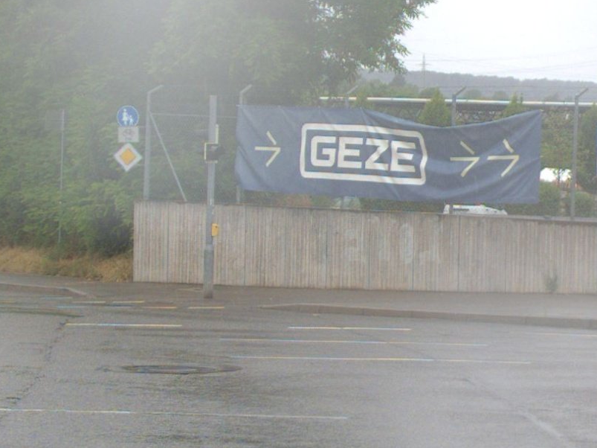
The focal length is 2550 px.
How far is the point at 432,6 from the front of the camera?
49041 millimetres

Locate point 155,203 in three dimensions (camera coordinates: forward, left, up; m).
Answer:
(49.30, 2.76, 0.39)

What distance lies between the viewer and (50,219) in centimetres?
6179

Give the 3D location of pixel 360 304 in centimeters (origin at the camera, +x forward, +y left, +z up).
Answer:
(3695, -91, -115)

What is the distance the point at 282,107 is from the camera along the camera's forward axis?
45.0m

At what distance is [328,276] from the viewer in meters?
44.1

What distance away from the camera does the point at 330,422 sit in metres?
18.2

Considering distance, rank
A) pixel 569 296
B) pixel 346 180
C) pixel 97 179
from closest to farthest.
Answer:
pixel 569 296 < pixel 346 180 < pixel 97 179

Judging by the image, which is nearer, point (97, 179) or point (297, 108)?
point (297, 108)

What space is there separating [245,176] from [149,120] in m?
2.38

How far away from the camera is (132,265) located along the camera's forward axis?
50.7 m

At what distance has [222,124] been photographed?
164ft

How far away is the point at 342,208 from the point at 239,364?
19333 mm

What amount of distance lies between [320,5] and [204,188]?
4156mm

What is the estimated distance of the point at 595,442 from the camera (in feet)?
54.1

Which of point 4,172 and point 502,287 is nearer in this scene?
point 502,287

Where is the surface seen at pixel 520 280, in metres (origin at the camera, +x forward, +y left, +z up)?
(41.00, -3.58, -0.90)

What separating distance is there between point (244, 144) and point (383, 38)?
11.1 ft

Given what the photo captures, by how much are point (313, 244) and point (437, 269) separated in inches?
117

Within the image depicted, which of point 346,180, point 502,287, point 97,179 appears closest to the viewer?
point 502,287

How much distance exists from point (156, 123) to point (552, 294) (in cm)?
1041

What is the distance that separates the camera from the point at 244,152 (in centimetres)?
4910
